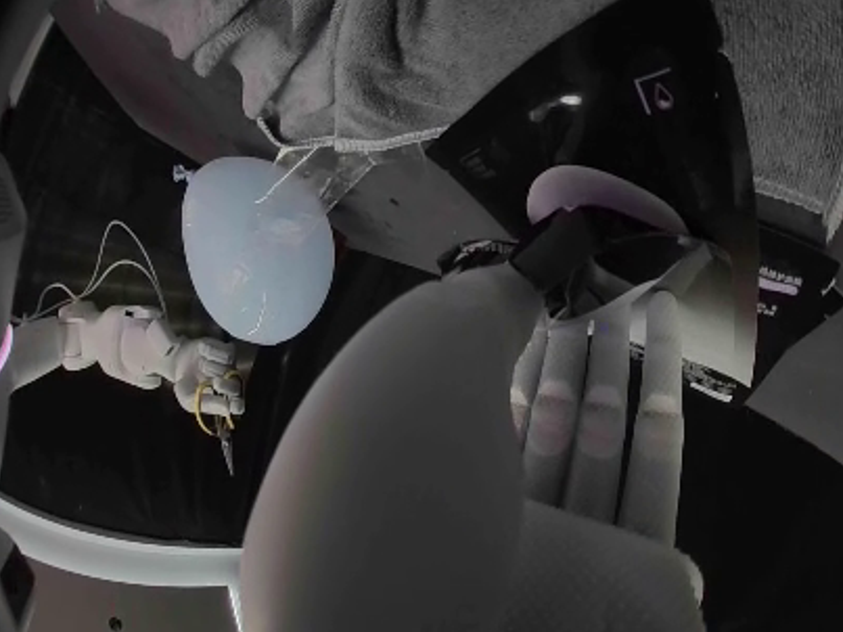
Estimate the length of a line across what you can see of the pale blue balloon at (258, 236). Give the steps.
Actual span ≈ 16.6 cm
Edges: (258, 160), (258, 342)
Span in the image = 342 - 160 = 182 px
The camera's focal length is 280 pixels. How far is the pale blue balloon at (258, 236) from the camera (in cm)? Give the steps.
Depth = focal length · actual span / span in the image = 280 · 16.6 / 182 = 25.5 cm
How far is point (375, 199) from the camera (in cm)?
26.7
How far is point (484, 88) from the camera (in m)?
0.085
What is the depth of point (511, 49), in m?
0.067
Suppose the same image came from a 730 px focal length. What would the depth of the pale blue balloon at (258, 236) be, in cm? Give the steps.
Depth = focal length · actual span / span in the image = 730 · 16.6 / 182 = 66.6 cm
